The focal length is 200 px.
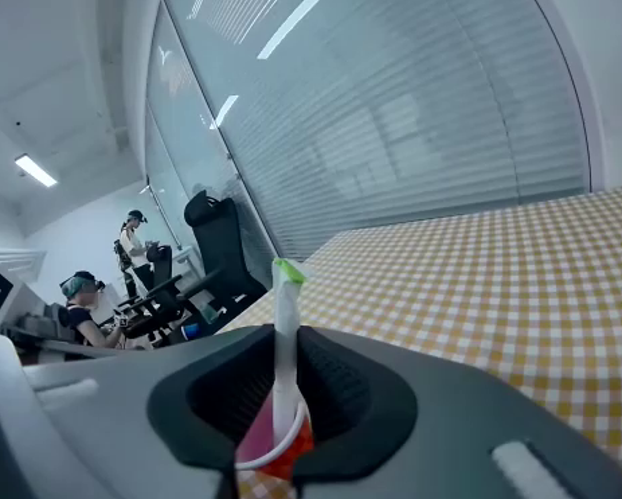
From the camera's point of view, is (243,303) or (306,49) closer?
(306,49)

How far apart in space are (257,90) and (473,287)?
77.3 cm

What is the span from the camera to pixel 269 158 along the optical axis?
0.696m

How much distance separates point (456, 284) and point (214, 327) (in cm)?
104.1

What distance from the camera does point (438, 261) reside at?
10.96 inches

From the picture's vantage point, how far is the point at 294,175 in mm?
664

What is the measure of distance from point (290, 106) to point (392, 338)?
2.050ft

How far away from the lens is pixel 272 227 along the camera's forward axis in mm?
930

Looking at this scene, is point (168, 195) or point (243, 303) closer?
point (243, 303)

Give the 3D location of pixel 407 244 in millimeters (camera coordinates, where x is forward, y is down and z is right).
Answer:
(363, -8, 179)

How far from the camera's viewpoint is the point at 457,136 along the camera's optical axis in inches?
12.72

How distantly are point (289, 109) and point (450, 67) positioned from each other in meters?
0.440

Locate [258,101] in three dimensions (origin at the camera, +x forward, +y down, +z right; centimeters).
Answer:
(57.9, -51.1, -17.3)

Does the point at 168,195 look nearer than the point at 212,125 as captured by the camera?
No

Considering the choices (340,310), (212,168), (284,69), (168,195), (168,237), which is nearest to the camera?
(340,310)

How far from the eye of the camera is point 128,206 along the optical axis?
3.089m

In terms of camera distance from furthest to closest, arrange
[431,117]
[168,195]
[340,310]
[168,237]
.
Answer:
[168,237]
[168,195]
[431,117]
[340,310]

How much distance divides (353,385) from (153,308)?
74.46 inches

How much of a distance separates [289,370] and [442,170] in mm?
460

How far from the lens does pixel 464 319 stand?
0.179m

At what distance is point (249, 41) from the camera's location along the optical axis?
451 millimetres

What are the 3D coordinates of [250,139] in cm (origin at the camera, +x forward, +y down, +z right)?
(70.6, -43.5, -23.4)

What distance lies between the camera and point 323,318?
28.3 centimetres
